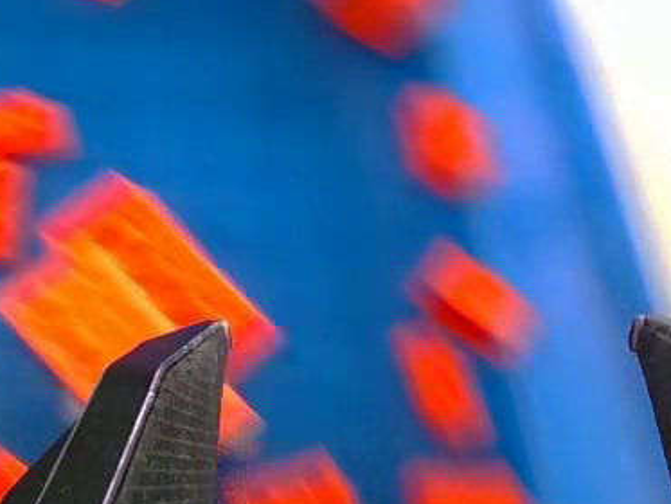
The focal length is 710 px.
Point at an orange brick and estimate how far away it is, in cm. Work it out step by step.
Location: (459, 292)
Opposite edges: (421, 265), (528, 342)
Size in pixels = sqrt((528 - 421)**2 + (342 - 265)**2) = 132 px
Real size ~ 3.8 cm
Depth = focal length * real size / size in pixels = 710 * 3.8 / 132 = 20.4 cm
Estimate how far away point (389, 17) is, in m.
0.234
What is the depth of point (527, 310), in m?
0.208
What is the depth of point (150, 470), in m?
0.069
